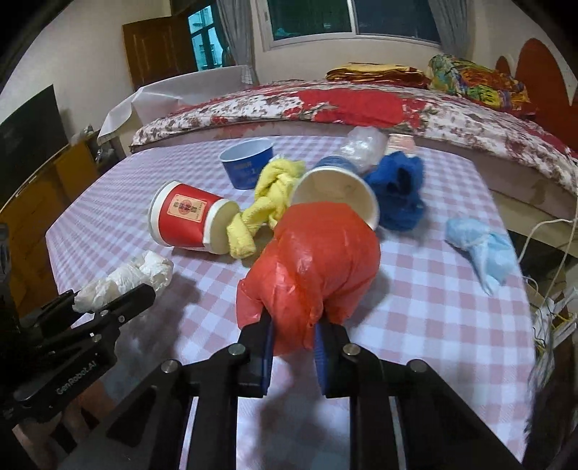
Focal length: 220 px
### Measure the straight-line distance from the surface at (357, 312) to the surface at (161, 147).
My estimate is 0.840 meters.

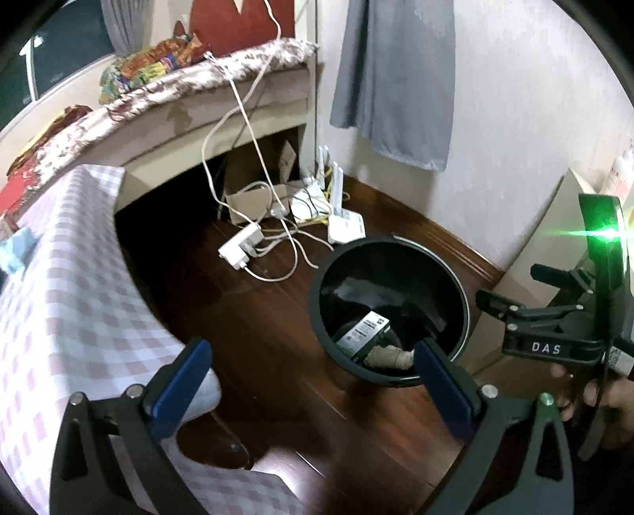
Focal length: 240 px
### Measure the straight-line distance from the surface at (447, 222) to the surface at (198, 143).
My estimate is 0.724 meters.

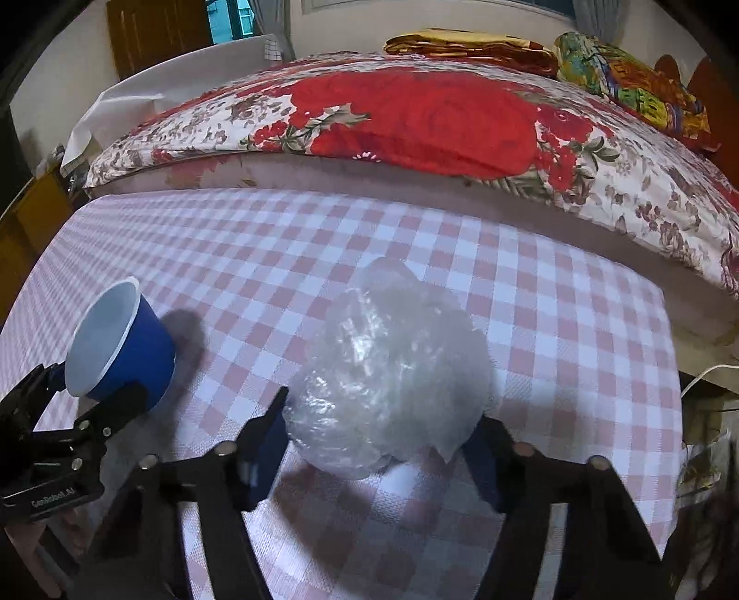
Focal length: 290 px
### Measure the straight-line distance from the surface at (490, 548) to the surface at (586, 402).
My estimate is 0.088 meters.

